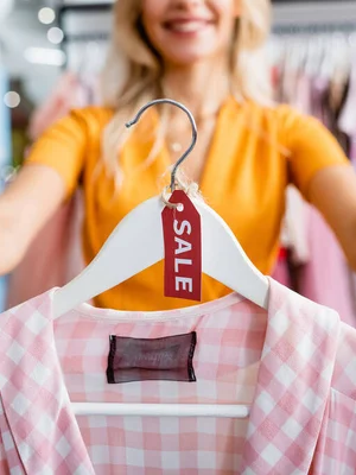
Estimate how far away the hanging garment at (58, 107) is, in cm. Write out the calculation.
Endpoints: (28, 132), (92, 90)
True span ≈ 20.7 cm
Span in the image = √((92 − 28)² + (132 − 90)²) = 77 px
Focal length ≈ 550 px
Distance from the camera = focal length × true span / span in the image = 550 × 20.7 / 77 = 147.9 cm
